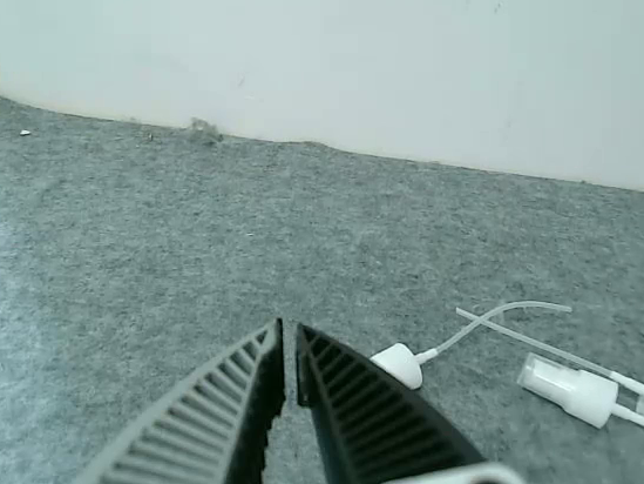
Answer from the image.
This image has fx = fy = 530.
Measured from the camera, the spot at (460, 69) is 0.485 meters away.
Along the camera's viewing axis, the spot at (563, 163) is 0.532 meters out.
The distance between the lens and the spot at (144, 93) is 0.562 meters.
A string stretched from the spot at (144, 93) to the spot at (332, 107) would measure 0.199 meters.
Seen from the camera, the spot at (182, 62) lies at a depth of 0.530 meters.
The actual distance between the spot at (563, 163) and the spot at (182, 62) is close to 0.393 meters.
